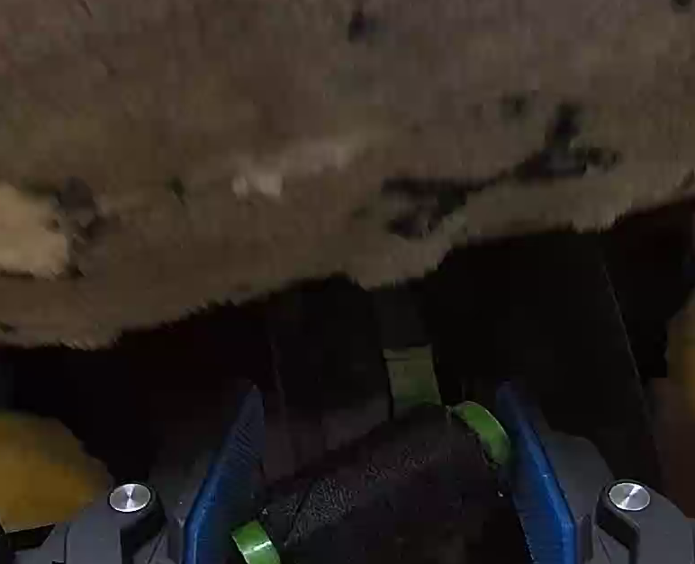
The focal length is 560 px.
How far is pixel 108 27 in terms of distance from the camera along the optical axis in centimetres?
10.0

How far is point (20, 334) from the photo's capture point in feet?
0.655

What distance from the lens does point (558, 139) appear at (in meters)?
0.176

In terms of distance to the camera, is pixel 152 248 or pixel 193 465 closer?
pixel 193 465

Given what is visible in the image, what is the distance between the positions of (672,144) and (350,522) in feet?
0.644

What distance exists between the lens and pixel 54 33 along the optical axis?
3.81 inches

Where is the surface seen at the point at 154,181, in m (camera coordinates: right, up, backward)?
(-0.053, 0.027, -0.145)

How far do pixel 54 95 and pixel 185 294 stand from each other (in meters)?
0.108

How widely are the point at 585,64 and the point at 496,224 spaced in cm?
9.5

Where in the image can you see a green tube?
(412, 370)

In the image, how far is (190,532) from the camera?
0.245ft

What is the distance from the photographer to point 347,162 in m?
0.158

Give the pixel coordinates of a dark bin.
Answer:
[524,328]

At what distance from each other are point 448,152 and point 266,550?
12.8 cm

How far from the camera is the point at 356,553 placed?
0.086 metres

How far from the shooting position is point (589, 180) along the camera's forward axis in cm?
20.3

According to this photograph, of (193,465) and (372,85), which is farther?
(372,85)

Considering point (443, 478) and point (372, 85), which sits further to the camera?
point (372, 85)

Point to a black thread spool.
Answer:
[381,509]

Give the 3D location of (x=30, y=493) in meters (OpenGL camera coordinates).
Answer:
(-0.170, -0.114, -0.246)
